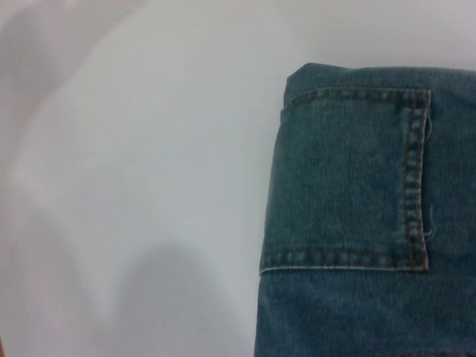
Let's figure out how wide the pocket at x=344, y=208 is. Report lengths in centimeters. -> 8.7 cm
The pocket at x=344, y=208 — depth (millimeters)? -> It's about 246 mm away.
